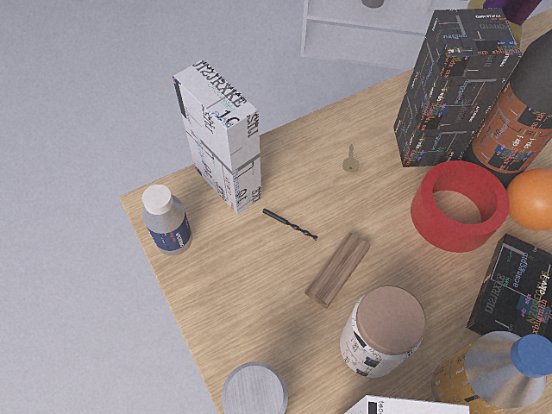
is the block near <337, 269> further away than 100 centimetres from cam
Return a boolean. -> False
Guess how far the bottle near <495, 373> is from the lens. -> Approx. 37.5 centimetres.
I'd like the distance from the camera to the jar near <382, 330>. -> Approx. 41.0 centimetres.
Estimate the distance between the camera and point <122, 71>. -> Approx. 196.5 centimetres.
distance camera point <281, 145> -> Approx. 65.2 centimetres.
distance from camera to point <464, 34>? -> Approx. 48.1 centimetres.
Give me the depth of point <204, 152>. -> Approx. 54.8 centimetres.
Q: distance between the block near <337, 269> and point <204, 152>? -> Approx. 20.7 centimetres.
